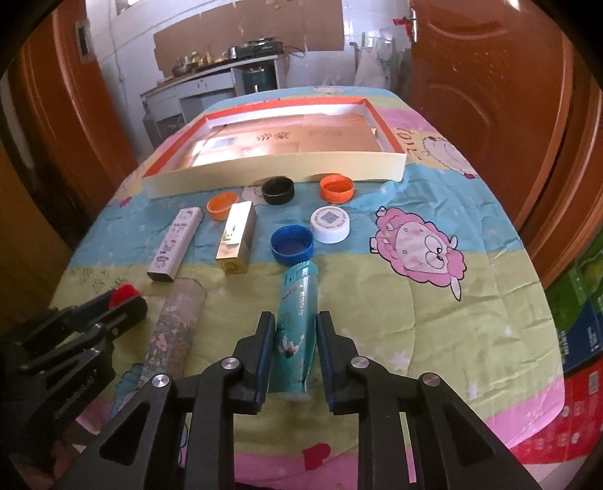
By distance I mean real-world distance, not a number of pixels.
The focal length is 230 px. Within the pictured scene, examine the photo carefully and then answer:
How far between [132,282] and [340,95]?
22.69 inches

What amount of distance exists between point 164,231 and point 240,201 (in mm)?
86

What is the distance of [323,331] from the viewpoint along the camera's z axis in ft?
0.305

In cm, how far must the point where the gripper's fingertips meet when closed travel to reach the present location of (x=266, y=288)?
3.8

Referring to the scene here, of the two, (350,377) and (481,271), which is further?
(481,271)

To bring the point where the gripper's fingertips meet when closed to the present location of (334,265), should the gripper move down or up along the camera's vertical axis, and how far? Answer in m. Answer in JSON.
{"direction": "up", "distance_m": 0.031}

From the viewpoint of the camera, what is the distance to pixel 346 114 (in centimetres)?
34.2

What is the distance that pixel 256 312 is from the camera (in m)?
0.145

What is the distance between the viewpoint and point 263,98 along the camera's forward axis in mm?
510

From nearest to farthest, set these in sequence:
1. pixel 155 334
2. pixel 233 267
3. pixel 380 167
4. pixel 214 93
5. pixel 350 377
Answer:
pixel 350 377
pixel 155 334
pixel 233 267
pixel 380 167
pixel 214 93

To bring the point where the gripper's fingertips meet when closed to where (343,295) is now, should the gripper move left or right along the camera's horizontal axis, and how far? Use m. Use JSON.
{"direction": "right", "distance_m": 0.028}

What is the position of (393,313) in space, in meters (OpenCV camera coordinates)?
(0.060, 0.035, 0.134)

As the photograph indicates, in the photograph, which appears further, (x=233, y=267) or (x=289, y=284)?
(x=233, y=267)

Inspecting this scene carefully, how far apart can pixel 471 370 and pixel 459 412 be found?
87 millimetres

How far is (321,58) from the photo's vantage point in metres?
1.436

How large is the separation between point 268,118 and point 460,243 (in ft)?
1.197

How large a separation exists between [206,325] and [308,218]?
11.4cm

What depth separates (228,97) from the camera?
1601 millimetres

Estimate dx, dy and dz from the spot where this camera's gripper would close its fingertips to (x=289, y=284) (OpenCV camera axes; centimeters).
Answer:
(-0.5, -2.2, 0.1)

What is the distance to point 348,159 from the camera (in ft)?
0.655

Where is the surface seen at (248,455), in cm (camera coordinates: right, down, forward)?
(-2.6, 10.6, 8.9)

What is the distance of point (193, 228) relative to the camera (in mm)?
196

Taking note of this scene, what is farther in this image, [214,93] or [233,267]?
[214,93]

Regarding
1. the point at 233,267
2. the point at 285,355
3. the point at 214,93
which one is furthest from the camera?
the point at 214,93

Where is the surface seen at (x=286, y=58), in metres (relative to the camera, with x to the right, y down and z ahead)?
(-0.088, -1.631, 1.384)

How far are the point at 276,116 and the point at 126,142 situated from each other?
0.937 ft

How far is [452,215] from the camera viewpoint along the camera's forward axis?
0.591 ft
